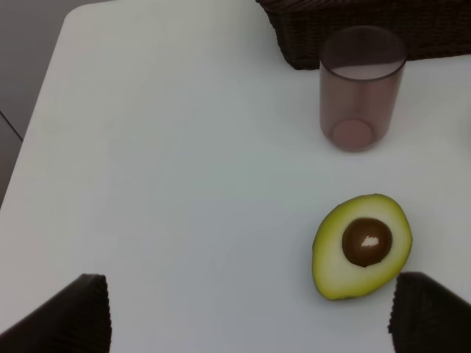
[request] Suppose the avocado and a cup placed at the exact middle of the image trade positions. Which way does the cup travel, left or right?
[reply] right
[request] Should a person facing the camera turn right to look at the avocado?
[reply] no
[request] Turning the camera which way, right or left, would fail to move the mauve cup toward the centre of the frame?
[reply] left
